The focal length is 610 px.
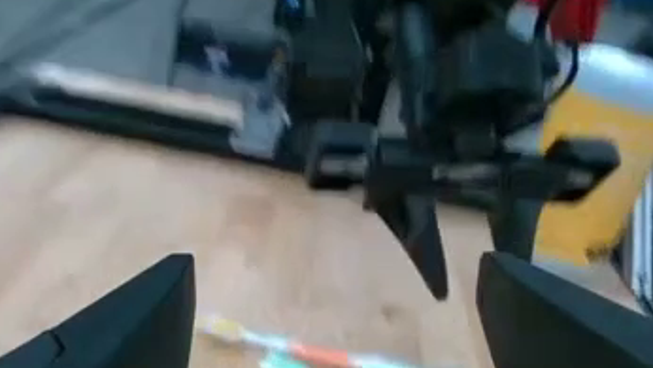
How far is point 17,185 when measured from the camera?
1.904 ft

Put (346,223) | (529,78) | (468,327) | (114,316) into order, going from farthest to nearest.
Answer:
(346,223) > (468,327) > (529,78) > (114,316)

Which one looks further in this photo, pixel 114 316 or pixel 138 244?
pixel 138 244

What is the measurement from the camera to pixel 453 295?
1.897 feet

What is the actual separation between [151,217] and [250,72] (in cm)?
268.2

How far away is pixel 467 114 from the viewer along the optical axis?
14.39 inches

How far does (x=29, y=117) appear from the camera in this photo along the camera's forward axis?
70.0 centimetres

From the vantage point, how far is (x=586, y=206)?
60.8cm

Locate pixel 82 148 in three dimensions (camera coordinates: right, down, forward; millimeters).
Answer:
(-277, -41, 671)

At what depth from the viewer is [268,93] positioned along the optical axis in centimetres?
84.4

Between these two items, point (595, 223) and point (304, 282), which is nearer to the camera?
point (304, 282)

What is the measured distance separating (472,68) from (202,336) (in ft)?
0.914

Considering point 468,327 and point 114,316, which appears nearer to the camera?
point 114,316

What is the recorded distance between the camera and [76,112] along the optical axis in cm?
70.7

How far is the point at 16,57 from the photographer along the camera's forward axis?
9.927ft

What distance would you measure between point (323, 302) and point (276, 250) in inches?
3.19

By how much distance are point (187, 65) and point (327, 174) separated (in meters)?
2.976

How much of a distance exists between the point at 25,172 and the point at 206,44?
271.8 centimetres

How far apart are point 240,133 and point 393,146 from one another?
16.05 inches

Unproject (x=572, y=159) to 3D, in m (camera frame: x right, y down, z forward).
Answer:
(0.143, -0.015, 0.368)

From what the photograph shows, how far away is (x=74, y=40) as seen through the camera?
341.5 cm

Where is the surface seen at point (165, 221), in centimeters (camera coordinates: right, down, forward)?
(-15.6, 3.6, 58.0)

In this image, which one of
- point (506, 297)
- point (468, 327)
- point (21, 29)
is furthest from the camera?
point (21, 29)
